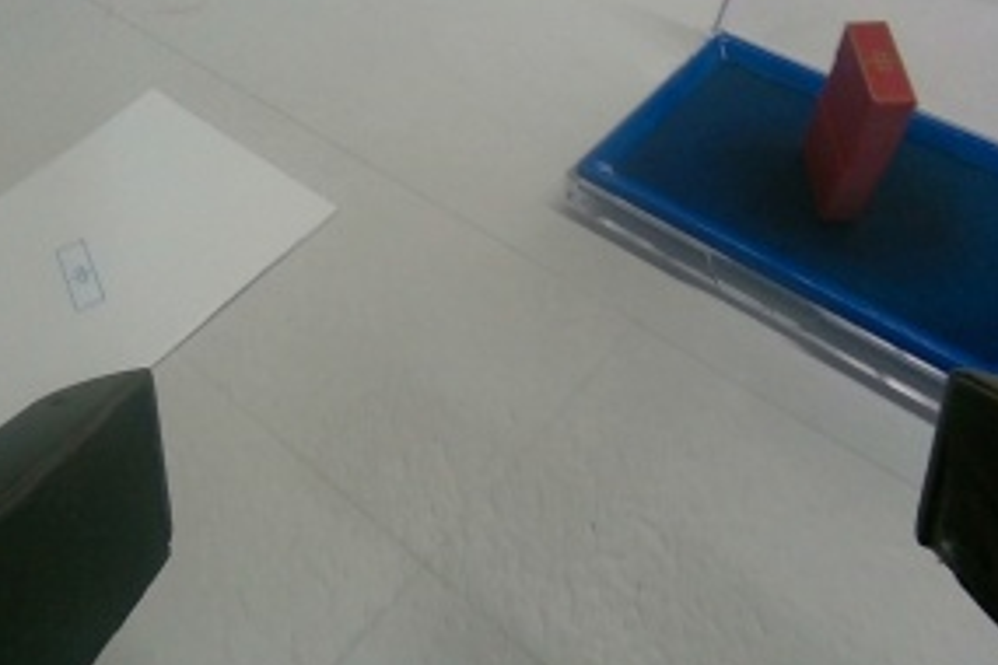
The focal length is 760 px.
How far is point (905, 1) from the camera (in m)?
0.29
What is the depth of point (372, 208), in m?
0.25
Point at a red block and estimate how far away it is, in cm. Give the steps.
Position in the image: (866, 103)
Endpoints: (824, 218), (891, 38)
Span in the image = √((891 − 824)² + (218 − 38)²) = 192 px
Actual span ≈ 4.9 cm
Depth = focal length × actual span / span in the image = 760 × 4.9 / 192 = 19.4 cm
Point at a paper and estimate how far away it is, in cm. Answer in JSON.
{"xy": [89, 271], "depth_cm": 25.0}
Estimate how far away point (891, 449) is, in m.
0.20
